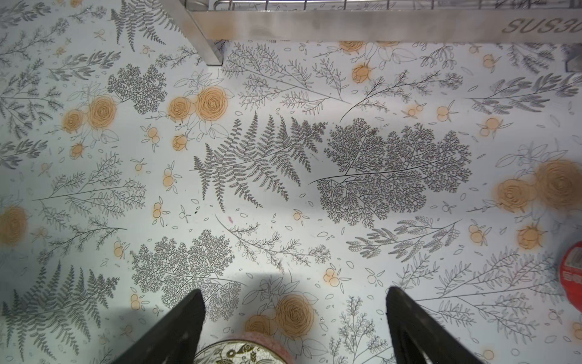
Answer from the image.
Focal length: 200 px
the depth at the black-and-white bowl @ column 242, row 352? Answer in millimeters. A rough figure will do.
199 millimetres
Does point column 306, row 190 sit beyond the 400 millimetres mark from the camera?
nope
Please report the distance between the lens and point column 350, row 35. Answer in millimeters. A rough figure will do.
190 millimetres
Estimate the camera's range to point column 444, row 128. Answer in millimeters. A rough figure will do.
212 millimetres
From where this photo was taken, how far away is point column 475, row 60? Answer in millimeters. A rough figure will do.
216 millimetres
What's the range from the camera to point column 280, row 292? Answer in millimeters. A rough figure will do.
213 millimetres
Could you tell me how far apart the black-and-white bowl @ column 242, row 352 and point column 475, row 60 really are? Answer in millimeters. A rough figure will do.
368 millimetres
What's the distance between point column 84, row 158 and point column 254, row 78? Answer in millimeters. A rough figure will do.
234 millimetres
